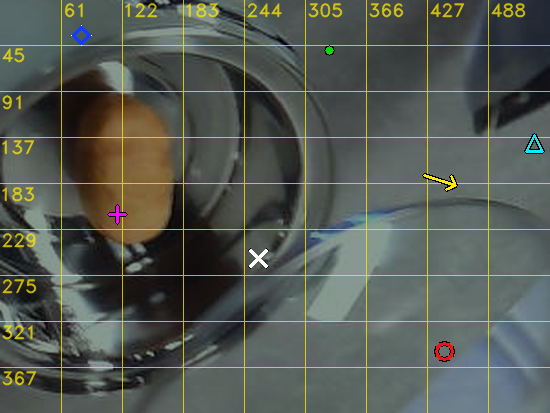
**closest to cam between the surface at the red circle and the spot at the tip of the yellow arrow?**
The spot at the tip of the yellow arrow.

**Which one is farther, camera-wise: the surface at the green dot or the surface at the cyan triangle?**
The surface at the cyan triangle.

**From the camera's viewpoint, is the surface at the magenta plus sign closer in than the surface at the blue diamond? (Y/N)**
N.

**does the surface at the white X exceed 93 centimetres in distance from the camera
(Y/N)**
N.

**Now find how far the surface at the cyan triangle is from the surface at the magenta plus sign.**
About 43.2 centimetres.

